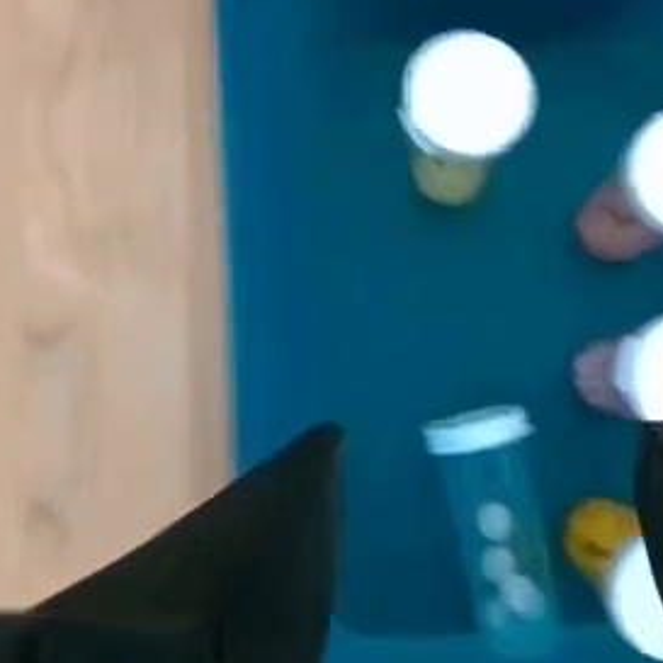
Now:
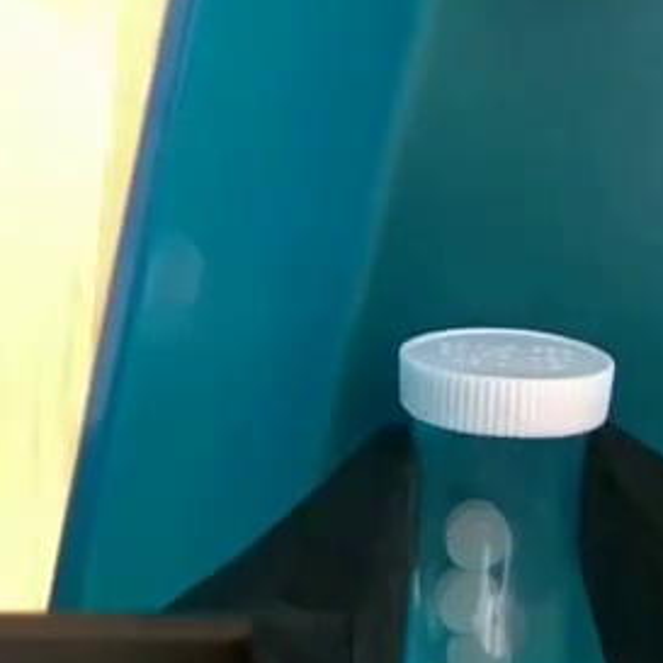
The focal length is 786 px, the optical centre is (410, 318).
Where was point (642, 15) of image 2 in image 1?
[444, 254]
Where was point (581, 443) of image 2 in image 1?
on the gripper
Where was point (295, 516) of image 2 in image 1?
on the gripper
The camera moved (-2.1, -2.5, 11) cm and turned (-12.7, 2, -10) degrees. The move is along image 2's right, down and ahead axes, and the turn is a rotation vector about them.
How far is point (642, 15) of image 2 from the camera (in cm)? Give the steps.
Match in image 1: (444, 254)
Lens distortion: small
Corrected for the turn = (444, 254) rotated by (12.7, -2, 10) degrees = (444, 78)
Parallax in x = 444 − 642 = -198 px
Pixels from centre = 444 − 410 = 34 px
Depth = (focal length × move right − pixels from centre × move ahead) / parallax = (786 × (-2.1) − 34 × 11) / (-198) = (-1650.6 − 374) / (-198) = -2024.6 / (-198) = 10.2 cm
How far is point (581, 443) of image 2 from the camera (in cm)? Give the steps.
Match in image 1: it moves with the camera, so can't triangulate
Estimated depth ≈ 9.5 cm
